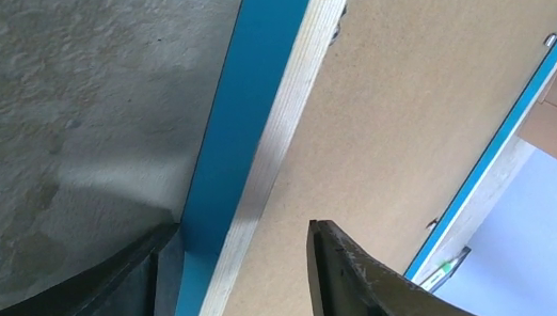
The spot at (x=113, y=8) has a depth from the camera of 9 cm.
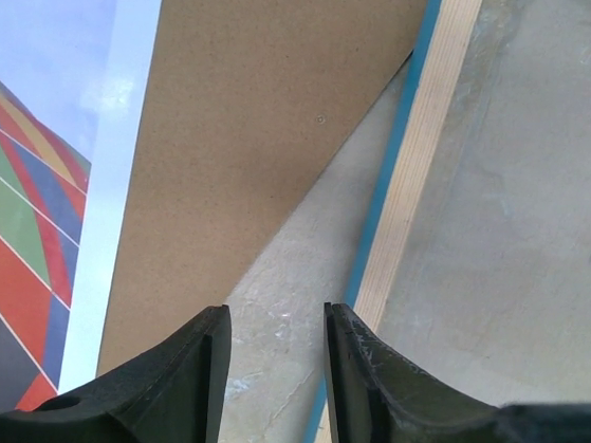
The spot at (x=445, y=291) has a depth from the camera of 22 cm.
